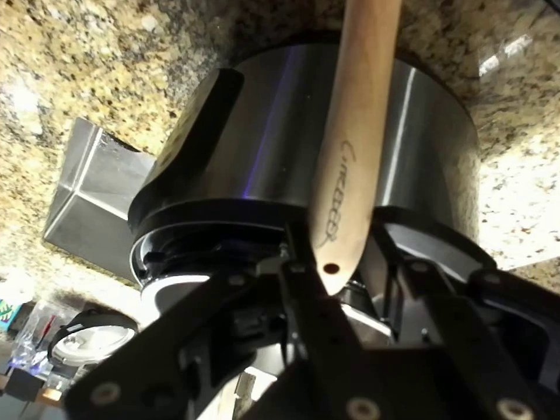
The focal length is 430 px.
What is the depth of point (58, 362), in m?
1.170
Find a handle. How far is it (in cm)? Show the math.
Location: (360, 116)
Edge pixels: (322, 141), (381, 150)
Span in pixels = √((381 - 322)² + (150 - 141)²) = 60 px
True span ≈ 2.1 cm
Distance = focal length × true span / span in pixels = 430 × 2.1 / 60 = 15.1 cm
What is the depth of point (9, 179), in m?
0.687
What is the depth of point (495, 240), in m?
0.470
